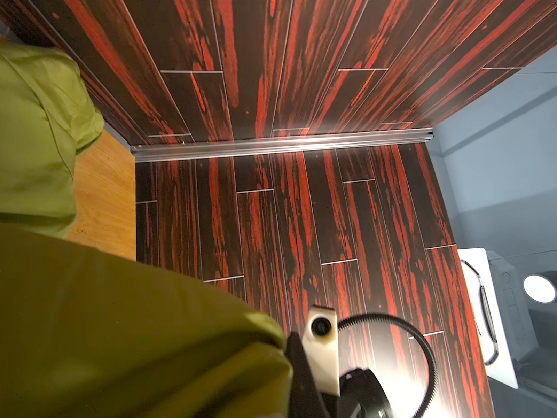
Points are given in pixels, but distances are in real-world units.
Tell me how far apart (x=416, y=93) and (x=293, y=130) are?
1.051 feet

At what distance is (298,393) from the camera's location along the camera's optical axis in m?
0.07

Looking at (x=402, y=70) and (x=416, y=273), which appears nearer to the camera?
(x=402, y=70)

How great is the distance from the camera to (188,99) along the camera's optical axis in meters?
0.51

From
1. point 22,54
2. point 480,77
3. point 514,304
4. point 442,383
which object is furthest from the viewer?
point 514,304

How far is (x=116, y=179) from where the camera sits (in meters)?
0.53

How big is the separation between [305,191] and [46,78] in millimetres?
576

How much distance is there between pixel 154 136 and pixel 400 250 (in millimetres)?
771

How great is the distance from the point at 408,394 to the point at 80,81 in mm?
976

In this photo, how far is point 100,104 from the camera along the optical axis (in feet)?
1.61

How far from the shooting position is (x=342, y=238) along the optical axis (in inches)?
27.72

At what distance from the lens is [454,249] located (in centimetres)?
73.3

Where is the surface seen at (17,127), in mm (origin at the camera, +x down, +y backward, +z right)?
(-79, -249, -272)

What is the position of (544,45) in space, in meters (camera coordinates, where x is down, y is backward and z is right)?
(-0.310, -0.472, 0.538)

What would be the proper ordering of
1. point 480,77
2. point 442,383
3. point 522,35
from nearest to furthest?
point 522,35
point 480,77
point 442,383

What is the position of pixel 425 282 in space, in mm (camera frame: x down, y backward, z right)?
(208, -702, 446)

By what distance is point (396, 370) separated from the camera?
650mm

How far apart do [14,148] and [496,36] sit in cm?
74.0

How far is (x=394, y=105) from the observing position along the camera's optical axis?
62.2cm

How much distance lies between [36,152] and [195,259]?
1.408 feet

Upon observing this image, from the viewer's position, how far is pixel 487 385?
2.191 feet

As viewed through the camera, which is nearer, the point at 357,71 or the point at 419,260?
the point at 357,71

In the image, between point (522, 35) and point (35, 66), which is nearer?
point (35, 66)
